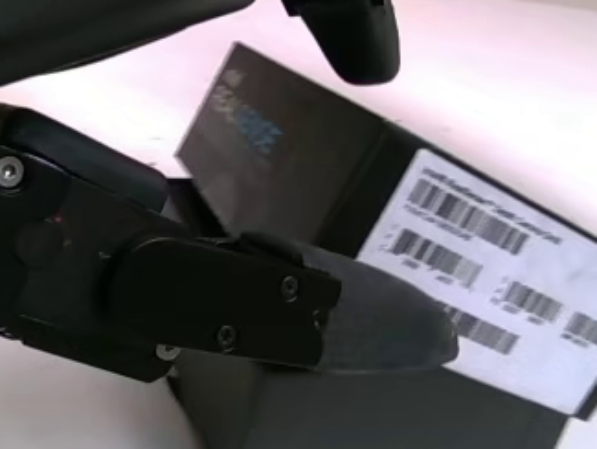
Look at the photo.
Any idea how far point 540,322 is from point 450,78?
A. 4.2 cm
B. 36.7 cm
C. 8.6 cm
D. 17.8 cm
B
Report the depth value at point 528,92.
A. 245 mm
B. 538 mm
B
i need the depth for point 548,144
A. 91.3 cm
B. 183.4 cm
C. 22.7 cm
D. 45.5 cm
D
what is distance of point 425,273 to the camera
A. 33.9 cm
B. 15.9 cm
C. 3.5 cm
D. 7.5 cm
B
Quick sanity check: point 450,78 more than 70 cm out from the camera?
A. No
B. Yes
A
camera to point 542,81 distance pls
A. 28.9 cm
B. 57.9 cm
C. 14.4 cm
B
